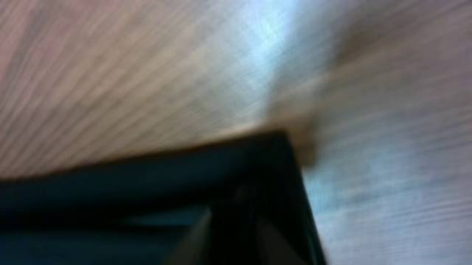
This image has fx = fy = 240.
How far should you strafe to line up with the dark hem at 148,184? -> 6.2 cm left
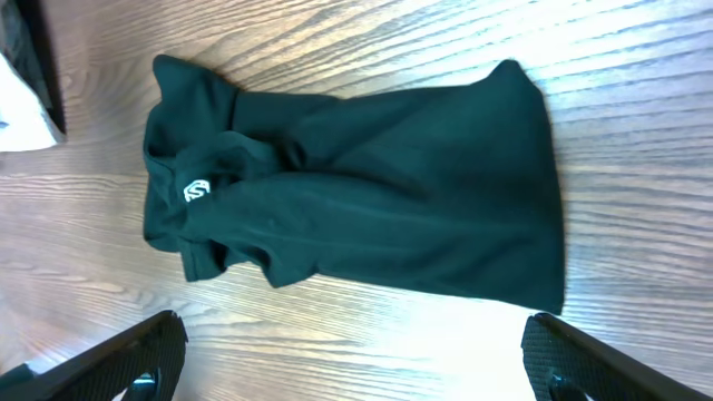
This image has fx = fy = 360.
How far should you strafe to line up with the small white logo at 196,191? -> 12.3 cm left
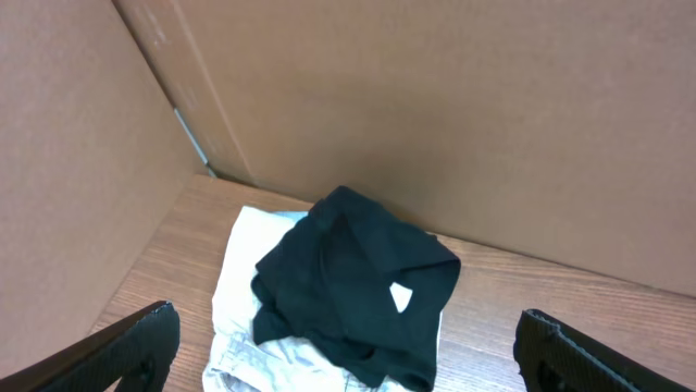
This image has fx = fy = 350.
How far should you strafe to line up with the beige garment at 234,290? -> 14.0 cm left
